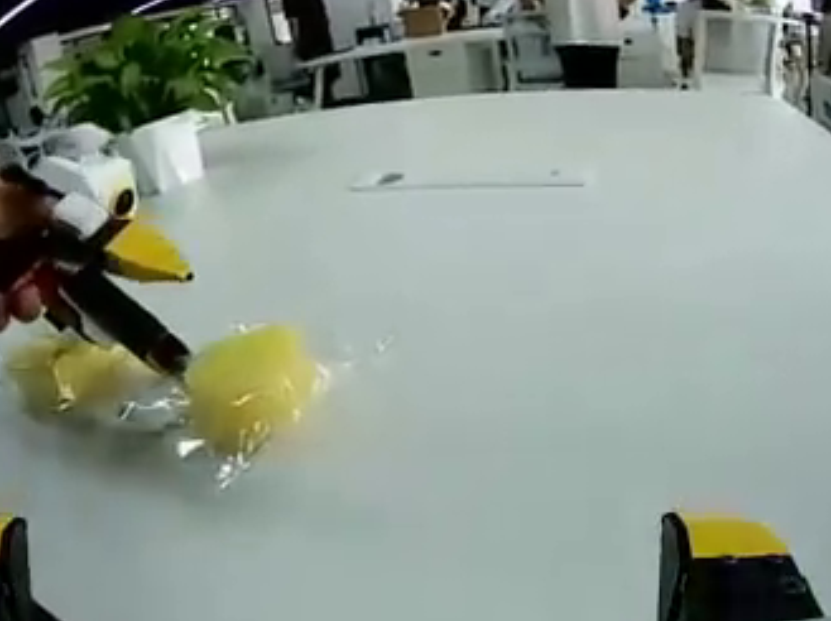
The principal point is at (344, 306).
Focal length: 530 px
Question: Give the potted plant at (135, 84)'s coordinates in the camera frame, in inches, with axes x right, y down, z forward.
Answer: -13.4, -13.3, 30.4

